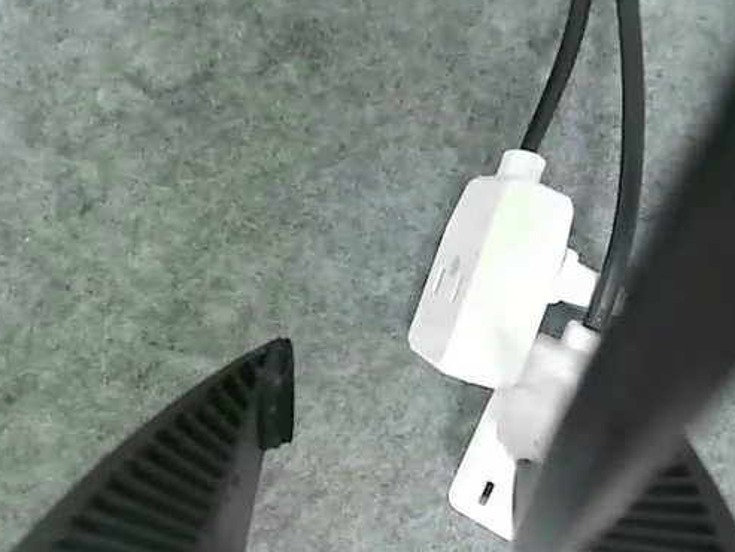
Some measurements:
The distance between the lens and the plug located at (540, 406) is 16.7 centimetres.
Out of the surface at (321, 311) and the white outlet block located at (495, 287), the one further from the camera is the surface at (321, 311).
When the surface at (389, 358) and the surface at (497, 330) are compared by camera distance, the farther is the surface at (389, 358).
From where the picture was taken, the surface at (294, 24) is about 17.4 centimetres away.
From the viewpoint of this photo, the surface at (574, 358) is 17.1 centimetres away.
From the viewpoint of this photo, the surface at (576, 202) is 18.7 centimetres away.
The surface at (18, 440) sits 18.1 centimetres from the camera.
